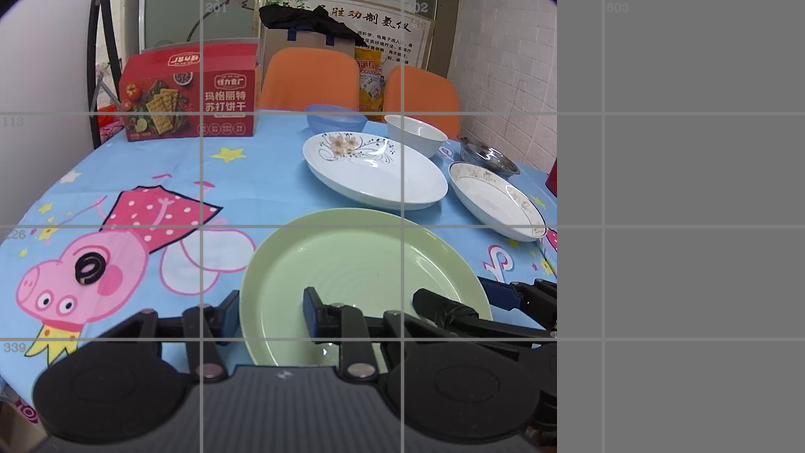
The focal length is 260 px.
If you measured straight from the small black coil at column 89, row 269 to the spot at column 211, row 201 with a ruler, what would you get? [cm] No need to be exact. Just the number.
14

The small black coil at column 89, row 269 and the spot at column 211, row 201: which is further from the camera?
spot at column 211, row 201

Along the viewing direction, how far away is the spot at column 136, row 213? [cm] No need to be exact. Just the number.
23

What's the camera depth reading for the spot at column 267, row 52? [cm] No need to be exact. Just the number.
101

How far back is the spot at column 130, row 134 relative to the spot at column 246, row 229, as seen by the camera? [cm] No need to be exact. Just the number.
14

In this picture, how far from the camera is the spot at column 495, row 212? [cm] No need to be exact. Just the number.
28

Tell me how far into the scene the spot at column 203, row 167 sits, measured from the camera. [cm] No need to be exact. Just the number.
31

